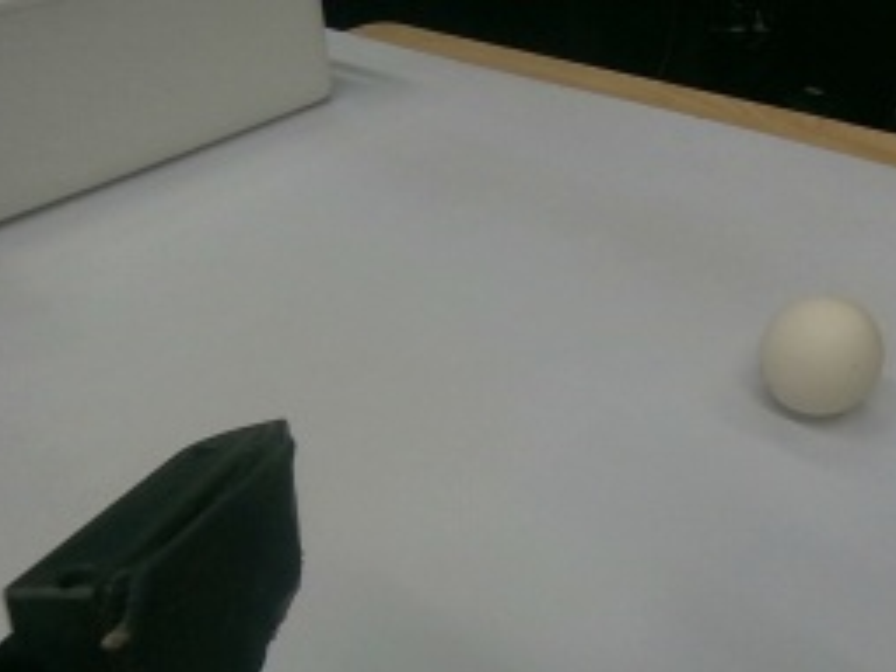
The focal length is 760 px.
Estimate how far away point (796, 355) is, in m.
0.246
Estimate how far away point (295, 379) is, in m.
0.284
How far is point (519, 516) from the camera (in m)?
0.231
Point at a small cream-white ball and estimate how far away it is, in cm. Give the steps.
Pixel: (820, 341)
Endpoints: (761, 357), (883, 357)
Apparent size = 883 − 761 = 122 px
True size ≈ 3.8 cm
Depth = focal length × true size ÷ apparent size = 760 × 3.8 ÷ 122 = 23.7 cm
